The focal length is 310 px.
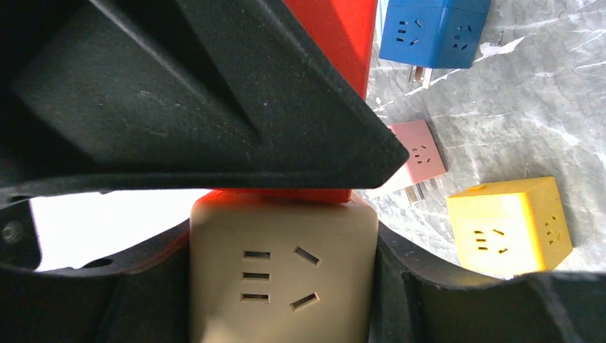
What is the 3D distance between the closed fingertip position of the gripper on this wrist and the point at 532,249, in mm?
172

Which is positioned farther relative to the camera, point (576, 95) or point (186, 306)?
point (576, 95)

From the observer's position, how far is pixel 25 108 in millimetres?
63

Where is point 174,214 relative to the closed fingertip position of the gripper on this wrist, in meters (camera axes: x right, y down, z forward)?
(-0.262, 0.069, 0.498)

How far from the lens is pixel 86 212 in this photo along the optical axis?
56.8 cm

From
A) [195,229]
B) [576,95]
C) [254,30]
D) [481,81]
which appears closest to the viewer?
[254,30]

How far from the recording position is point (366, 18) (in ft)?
0.270

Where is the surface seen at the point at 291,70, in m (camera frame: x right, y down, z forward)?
(-0.002, -0.022, 0.067)

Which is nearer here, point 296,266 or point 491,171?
point 296,266

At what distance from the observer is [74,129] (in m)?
0.066

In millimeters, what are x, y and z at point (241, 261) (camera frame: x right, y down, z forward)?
(-17, 25, 87)

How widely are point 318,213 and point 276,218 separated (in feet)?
0.039

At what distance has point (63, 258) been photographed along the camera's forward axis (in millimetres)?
537

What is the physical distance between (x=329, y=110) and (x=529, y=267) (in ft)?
0.706

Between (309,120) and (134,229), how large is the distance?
0.637 m

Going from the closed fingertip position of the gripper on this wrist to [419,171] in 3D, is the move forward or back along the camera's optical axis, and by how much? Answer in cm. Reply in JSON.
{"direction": "forward", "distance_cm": 13.5}

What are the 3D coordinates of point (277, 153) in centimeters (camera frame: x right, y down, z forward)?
(-0.6, -0.5, 7.2)

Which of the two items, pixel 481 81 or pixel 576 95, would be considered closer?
pixel 576 95

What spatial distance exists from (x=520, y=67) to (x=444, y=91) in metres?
0.065

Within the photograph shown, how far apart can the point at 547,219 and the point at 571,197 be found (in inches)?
1.40

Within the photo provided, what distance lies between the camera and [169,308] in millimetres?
83

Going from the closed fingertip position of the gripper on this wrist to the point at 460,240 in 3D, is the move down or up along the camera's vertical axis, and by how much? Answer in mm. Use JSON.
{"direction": "down", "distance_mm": 36}

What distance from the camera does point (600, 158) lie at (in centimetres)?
21.1

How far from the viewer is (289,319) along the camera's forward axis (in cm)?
8.9

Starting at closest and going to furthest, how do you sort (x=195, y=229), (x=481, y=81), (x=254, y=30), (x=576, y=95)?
(x=254, y=30) → (x=195, y=229) → (x=576, y=95) → (x=481, y=81)

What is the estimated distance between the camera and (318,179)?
2.93 inches

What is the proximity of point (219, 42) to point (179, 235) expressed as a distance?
0.063 m
